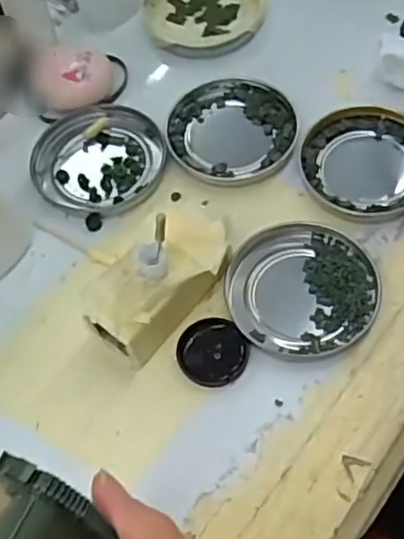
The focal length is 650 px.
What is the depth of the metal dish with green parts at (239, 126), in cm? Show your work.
Edges: (165, 130), (297, 130)
Physical size ≈ 8.1 cm
Size in the image = 297 - 165 = 132 px
Depth = focal length × physical size / size in the image = 650 × 8.1 / 132 = 39.9 cm
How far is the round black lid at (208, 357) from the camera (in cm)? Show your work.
Edges: (175, 353), (249, 353)
Physical size ≈ 3.8 cm
Size in the image = 249 - 175 = 74 px
Depth = focal length × physical size / size in the image = 650 × 3.8 / 74 = 33.4 cm
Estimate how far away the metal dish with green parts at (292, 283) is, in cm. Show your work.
Edges: (224, 291), (381, 291)
Physical size ≈ 8.3 cm
Size in the image = 381 - 224 = 157 px
Depth = focal length × physical size / size in the image = 650 × 8.3 / 157 = 34.4 cm
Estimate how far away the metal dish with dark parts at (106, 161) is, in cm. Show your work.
Edges: (29, 162), (166, 161)
Physical size ≈ 8.4 cm
Size in the image = √((166 - 29)² + (162 - 161)²) = 137 px
Depth = focal length × physical size / size in the image = 650 × 8.4 / 137 = 39.9 cm
